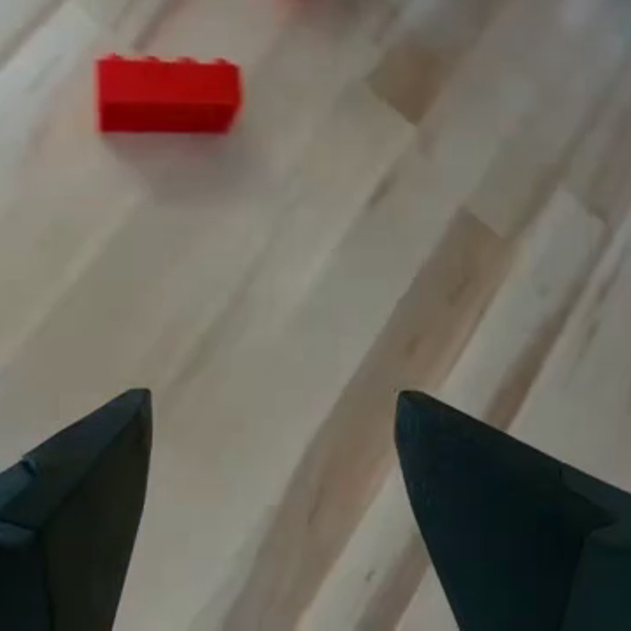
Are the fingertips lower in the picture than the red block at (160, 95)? yes
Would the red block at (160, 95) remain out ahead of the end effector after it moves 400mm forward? no
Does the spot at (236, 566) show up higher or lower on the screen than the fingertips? lower
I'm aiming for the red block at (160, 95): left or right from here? left
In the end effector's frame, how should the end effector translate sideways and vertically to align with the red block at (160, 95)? 42mm to the left; 63mm up
